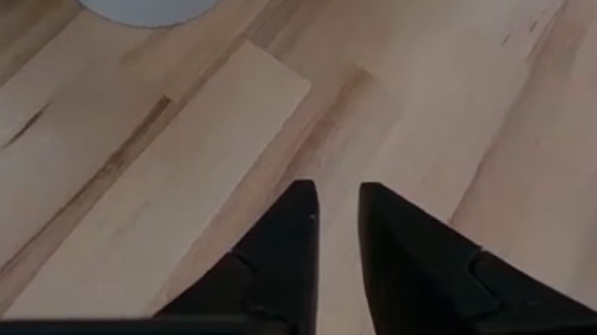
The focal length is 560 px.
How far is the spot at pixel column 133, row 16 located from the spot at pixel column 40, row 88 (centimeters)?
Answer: Approximately 5.4 centimetres.
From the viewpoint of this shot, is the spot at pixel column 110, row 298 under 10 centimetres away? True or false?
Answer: false
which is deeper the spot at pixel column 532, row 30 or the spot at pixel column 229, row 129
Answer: Farther: the spot at pixel column 532, row 30
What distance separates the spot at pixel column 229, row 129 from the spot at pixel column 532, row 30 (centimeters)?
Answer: 19.0 centimetres
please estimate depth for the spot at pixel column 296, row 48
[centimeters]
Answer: 28.6 centimetres from the camera.
